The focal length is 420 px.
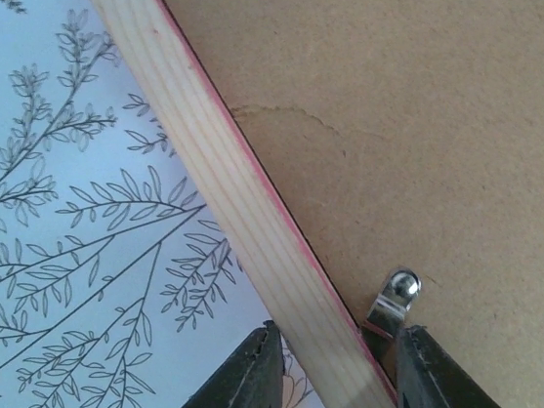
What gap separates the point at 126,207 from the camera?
0.125 m

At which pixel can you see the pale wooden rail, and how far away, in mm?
(207,159), 102 mm

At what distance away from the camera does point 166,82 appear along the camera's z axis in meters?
0.104

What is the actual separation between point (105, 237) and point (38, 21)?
6.7 centimetres

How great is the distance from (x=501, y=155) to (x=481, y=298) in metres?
0.037

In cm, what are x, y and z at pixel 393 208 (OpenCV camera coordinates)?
(3.2, 0.1, 10.8)

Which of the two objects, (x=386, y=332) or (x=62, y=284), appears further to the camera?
(x=62, y=284)

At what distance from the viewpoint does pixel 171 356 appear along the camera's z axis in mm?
122

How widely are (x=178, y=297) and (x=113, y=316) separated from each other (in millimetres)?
20

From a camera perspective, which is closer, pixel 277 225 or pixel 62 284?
pixel 277 225

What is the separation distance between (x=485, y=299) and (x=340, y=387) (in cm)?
4.2

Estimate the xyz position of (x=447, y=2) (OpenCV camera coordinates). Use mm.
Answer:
(47, -54, 106)

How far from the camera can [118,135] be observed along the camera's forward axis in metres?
0.126

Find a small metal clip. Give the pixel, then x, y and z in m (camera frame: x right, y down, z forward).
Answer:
(395, 296), at (0.032, 0.024, 0.107)

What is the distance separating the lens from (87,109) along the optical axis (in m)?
0.128

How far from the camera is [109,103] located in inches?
4.98

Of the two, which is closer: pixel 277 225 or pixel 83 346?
pixel 277 225

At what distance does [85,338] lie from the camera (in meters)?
0.127

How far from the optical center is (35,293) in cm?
13.1
